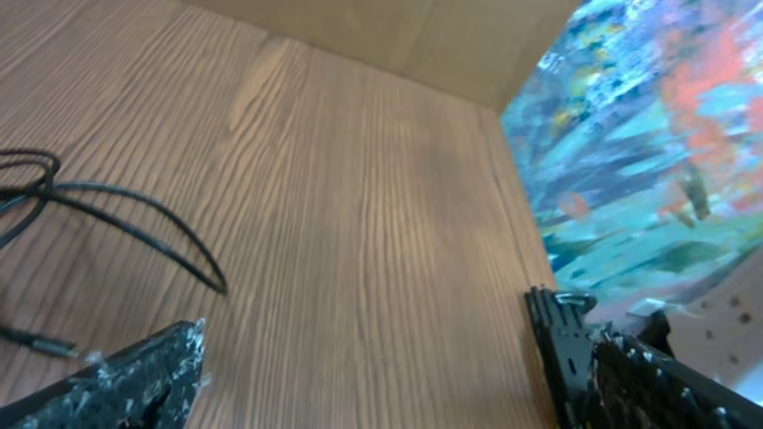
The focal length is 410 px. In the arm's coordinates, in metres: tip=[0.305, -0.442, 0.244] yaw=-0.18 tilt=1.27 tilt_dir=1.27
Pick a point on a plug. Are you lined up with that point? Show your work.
Plug: pixel (49, 345)
Going straight down, the gripper lands: below the image
Offset right in the image ≈ -0.159 m
Offset up in the image ≈ 0.080 m
Image right, in the arm's axes = (cos(yaw), sin(yaw)) = (cos(-0.18), sin(-0.18)) = (0.984, -0.179)
Image up, in the arm's axes = (-sin(yaw), cos(yaw)) = (0.179, 0.984)
Move = offset right × image right + offset up × image up = -0.159 × (0.984, -0.179) + 0.080 × (0.179, 0.984) = (-0.142, 0.107) m
Target = tip + move = (0.305, -0.442) + (-0.142, 0.107) = (0.163, -0.335) m
Length of the move = √((-0.142)² + 0.107²) = 0.178 m
Lined up (within 0.02 m)? 0.178 ≥ 0.02, so no
